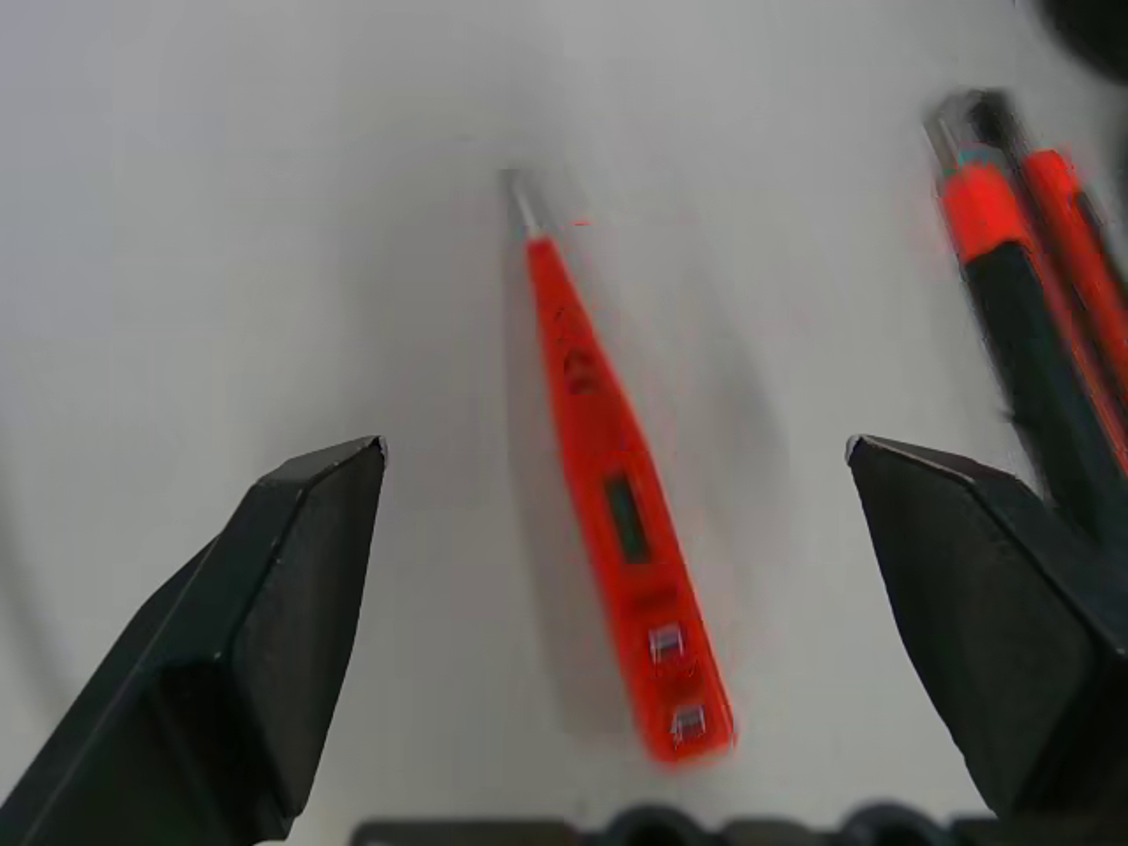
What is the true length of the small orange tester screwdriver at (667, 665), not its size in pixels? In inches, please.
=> About 5.0 inches
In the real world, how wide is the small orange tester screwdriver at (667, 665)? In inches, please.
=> About 0.7 inches
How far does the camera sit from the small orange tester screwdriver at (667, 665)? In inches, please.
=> About 5.2 inches
